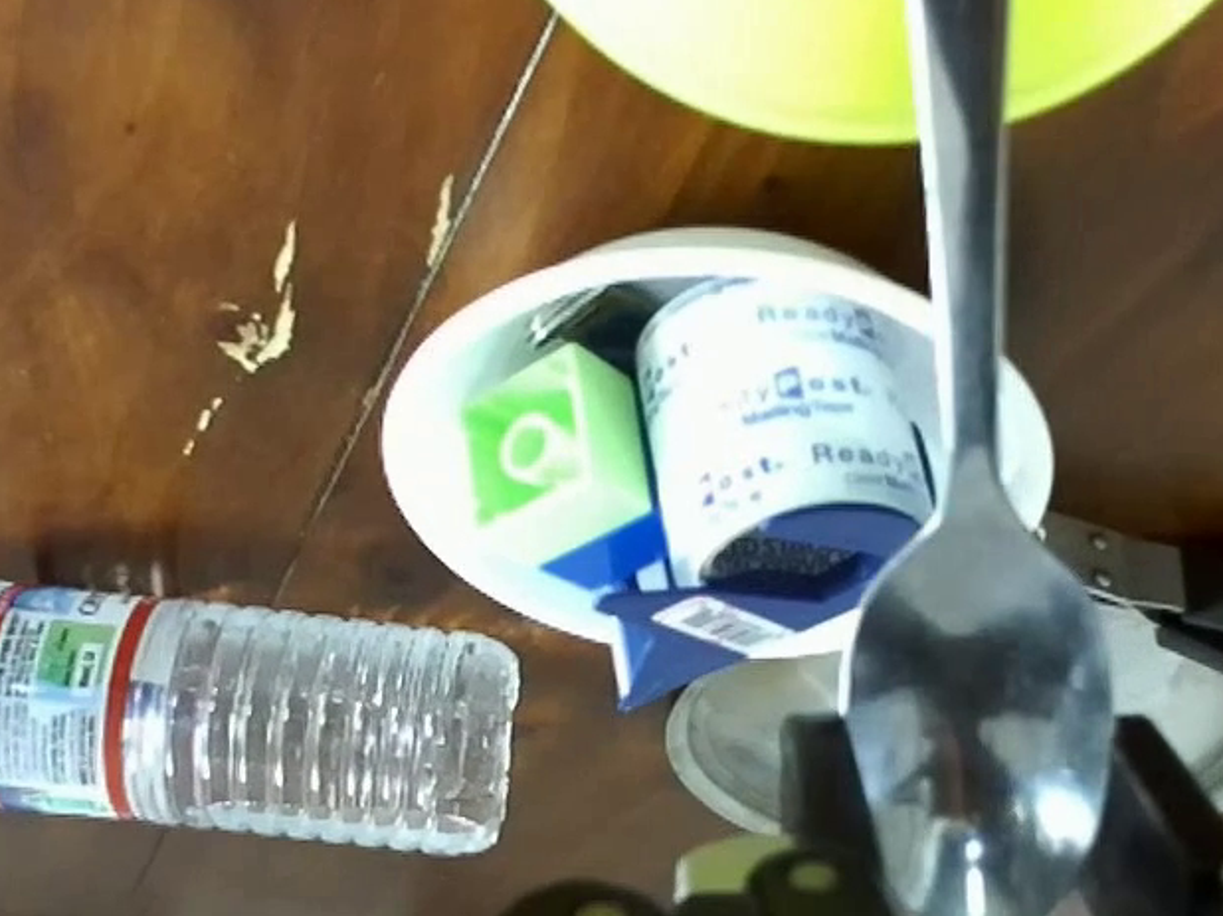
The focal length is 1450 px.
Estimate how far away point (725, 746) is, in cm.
48.0
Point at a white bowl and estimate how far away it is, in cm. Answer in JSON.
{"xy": [470, 357], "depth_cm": 27.8}
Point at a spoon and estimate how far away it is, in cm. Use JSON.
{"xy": [980, 719], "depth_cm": 15.8}
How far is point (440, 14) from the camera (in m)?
0.248
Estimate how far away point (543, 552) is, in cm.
29.8
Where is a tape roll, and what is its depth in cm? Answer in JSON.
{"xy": [776, 422], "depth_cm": 26.1}
